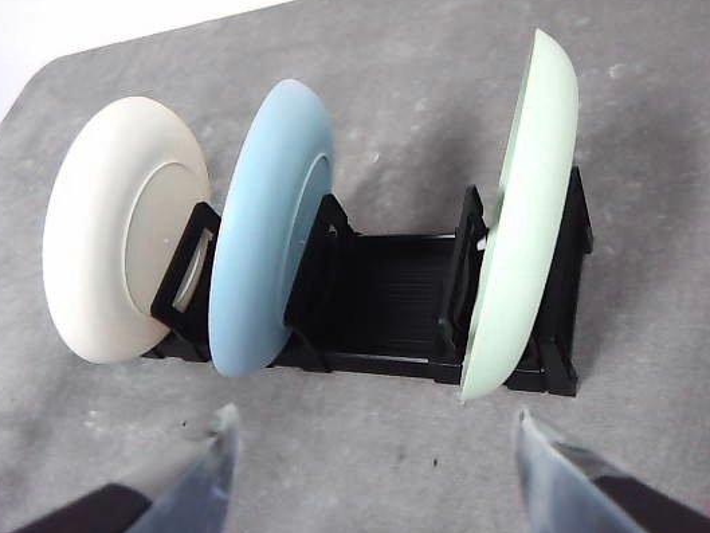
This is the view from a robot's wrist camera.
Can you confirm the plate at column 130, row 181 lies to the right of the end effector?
No.
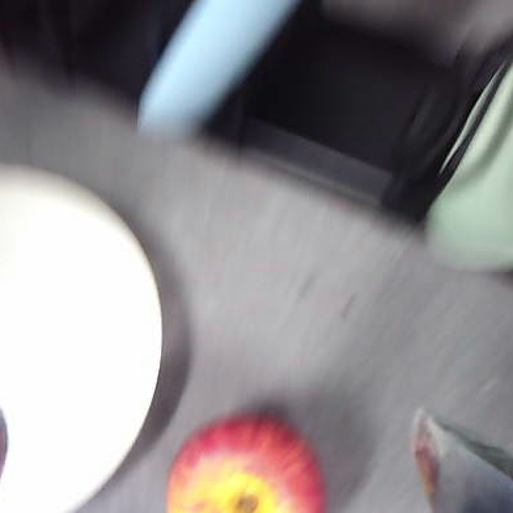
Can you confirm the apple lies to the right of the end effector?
Yes.
